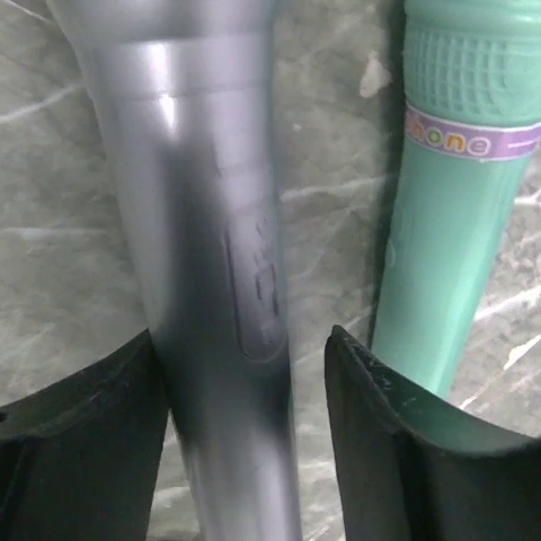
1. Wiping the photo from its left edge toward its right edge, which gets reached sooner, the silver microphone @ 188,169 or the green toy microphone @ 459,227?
the silver microphone
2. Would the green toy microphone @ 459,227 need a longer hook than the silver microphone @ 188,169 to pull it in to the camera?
yes
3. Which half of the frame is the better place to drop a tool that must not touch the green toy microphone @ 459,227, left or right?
left
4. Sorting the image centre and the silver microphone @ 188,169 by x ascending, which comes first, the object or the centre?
the object
